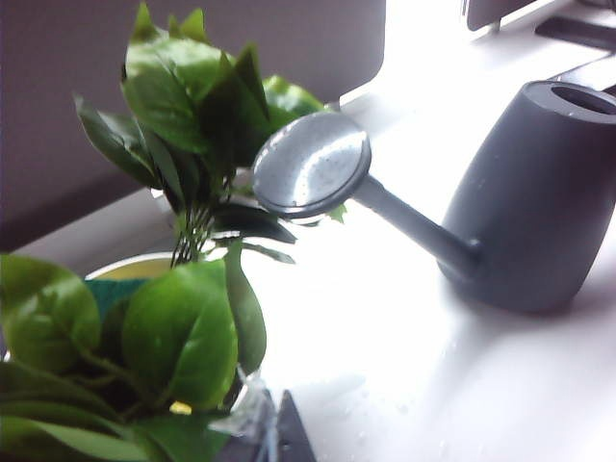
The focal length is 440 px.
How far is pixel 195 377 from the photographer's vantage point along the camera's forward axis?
0.165 metres

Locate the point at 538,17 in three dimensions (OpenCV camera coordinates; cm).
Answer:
(44.3, -42.7, 87.3)

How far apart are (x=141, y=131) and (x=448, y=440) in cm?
31.4

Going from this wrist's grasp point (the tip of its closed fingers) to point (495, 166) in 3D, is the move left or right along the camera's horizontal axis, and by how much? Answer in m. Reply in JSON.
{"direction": "right", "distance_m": 0.149}

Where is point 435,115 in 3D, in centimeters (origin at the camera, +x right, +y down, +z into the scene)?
(18.1, -17.7, 66.6)

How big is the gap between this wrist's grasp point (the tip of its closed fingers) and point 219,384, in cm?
7.7

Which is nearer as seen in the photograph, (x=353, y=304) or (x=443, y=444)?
(x=443, y=444)

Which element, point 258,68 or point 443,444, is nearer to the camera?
point 258,68

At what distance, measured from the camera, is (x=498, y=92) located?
0.693 metres

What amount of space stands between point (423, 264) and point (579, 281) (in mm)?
142

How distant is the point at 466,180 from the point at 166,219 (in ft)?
1.178

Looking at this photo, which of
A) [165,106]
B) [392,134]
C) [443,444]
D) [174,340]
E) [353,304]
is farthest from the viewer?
[392,134]

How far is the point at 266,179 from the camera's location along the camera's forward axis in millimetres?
254

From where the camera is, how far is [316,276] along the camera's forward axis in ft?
1.541

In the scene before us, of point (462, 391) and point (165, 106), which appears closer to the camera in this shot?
point (165, 106)

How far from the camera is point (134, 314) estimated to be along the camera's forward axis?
6.59 inches

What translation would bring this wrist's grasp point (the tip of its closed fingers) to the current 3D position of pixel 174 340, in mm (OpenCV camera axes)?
(-44, 3, 71)

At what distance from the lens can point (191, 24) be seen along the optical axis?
10.48 inches

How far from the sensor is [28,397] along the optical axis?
0.135 m

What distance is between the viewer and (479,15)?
77.1 centimetres

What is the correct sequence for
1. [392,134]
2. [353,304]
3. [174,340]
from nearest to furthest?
[174,340] → [353,304] → [392,134]

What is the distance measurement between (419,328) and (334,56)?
0.399 m

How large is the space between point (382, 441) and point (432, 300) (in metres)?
0.144

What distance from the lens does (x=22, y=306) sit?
0.517ft

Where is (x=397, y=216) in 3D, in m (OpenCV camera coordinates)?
(0.056, -0.011, 0.301)

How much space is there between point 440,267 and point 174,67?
31.5 centimetres

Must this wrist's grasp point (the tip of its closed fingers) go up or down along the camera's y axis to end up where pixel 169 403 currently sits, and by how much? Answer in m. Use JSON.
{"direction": "down", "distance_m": 0.031}
